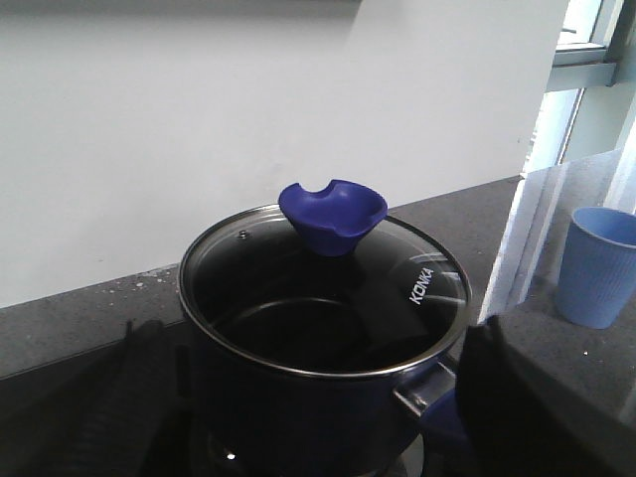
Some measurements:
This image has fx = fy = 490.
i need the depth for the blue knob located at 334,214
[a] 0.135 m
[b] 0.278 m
b

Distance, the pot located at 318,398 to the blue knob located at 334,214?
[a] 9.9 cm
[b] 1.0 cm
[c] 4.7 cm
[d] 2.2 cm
a

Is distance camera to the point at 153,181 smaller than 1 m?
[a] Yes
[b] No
a

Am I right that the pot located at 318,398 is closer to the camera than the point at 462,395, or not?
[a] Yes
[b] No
b

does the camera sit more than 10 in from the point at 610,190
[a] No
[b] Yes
b

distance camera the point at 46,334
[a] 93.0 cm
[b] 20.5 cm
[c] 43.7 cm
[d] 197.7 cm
c

